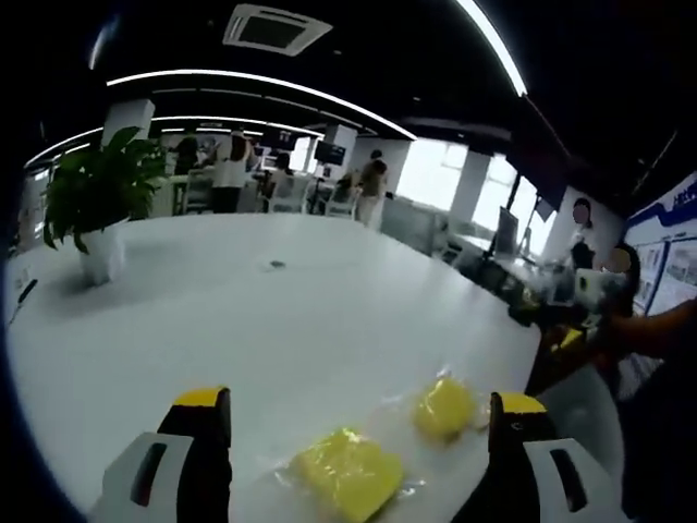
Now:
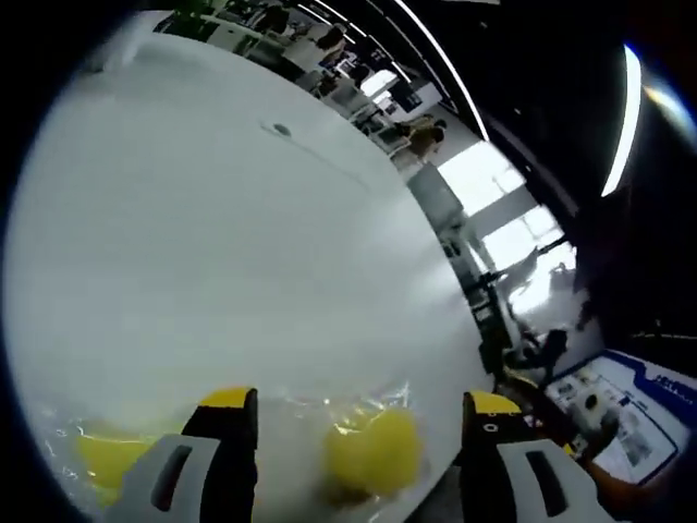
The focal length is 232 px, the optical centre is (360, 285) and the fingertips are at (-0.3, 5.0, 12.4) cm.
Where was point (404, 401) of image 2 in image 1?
[452, 373]
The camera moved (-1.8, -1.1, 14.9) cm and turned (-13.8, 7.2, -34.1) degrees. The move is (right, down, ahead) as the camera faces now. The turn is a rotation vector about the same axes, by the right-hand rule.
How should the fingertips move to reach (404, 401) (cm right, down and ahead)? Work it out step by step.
In image 1: (452, 373)
Lens distortion: too large to triangulate
Depth ~ 24.3 cm
Right of the camera ~ 5.2 cm
Down from the camera ~ 13.6 cm
From the fingertips = (right, down, depth) - fingertips = (5.2, 13.6, 24.3) - (-0.3, 5.0, 12.4) = (5.5, 8.6, 11.9) cm
Between the fingers? no
